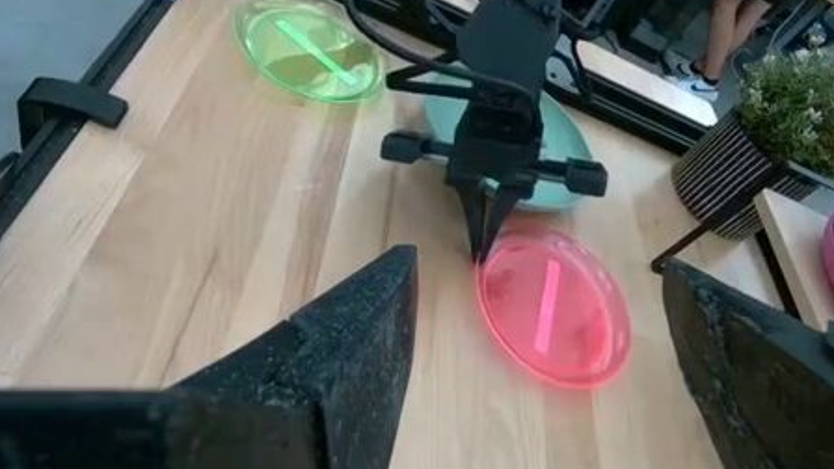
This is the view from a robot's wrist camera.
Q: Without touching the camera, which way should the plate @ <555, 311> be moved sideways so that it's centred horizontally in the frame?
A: Left.
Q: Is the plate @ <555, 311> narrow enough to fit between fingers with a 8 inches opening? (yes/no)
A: Yes.
